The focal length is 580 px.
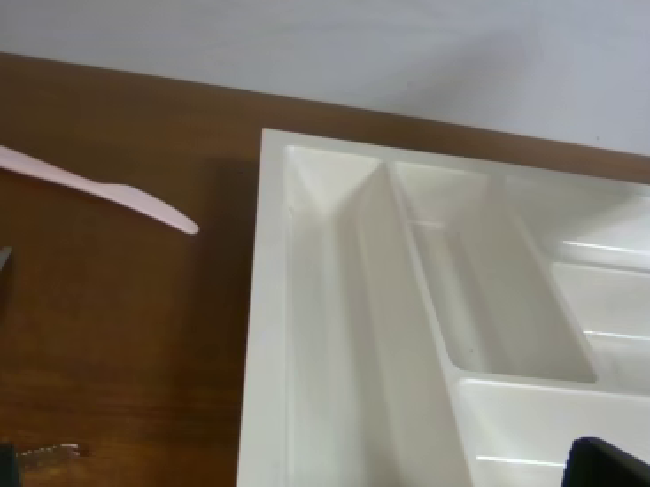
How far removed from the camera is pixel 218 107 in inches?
21.65

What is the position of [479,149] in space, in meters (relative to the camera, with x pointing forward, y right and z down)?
(0.589, 0.153, -0.093)

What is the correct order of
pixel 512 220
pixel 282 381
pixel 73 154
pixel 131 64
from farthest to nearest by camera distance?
pixel 131 64, pixel 73 154, pixel 512 220, pixel 282 381

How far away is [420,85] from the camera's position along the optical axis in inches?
23.90

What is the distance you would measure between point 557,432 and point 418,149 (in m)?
0.336

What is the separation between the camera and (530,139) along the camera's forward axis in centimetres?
63.6

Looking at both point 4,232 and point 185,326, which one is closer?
point 185,326

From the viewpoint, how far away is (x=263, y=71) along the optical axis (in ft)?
1.932

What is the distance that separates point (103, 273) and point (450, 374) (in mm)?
212

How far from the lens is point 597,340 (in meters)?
0.381

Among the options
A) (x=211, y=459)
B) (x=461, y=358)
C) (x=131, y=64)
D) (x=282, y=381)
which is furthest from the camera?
(x=131, y=64)

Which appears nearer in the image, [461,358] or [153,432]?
[153,432]

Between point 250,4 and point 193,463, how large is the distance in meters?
0.442

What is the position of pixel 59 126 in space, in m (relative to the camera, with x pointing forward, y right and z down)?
(0.467, -0.220, -0.096)

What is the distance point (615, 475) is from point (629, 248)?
17.74 inches

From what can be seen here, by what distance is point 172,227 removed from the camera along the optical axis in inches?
15.41

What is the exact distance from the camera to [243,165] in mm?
475

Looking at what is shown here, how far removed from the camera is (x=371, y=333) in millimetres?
350

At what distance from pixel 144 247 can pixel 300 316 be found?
11.2 centimetres

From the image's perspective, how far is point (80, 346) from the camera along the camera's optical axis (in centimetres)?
29.6

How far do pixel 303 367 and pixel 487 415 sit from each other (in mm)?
102

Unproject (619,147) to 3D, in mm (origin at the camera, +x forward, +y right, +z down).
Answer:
(662, 327, -106)
